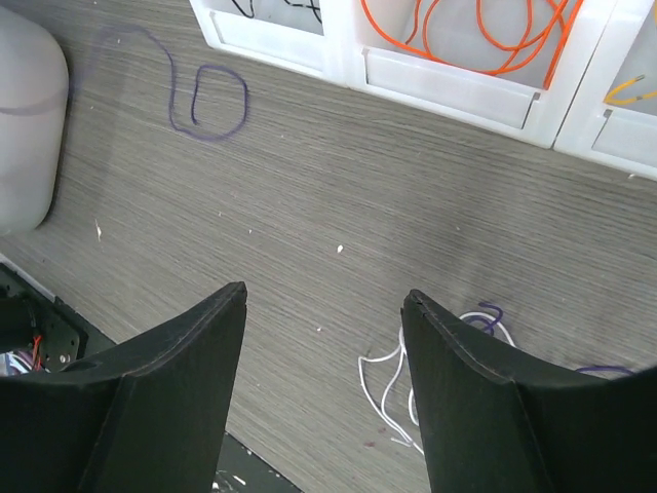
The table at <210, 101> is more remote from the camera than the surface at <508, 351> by 246mm.
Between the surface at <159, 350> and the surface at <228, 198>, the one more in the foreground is the surface at <159, 350>.
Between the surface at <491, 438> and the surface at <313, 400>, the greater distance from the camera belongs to the surface at <313, 400>.
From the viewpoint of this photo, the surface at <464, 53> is 236mm away.
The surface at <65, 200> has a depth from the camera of 437mm.
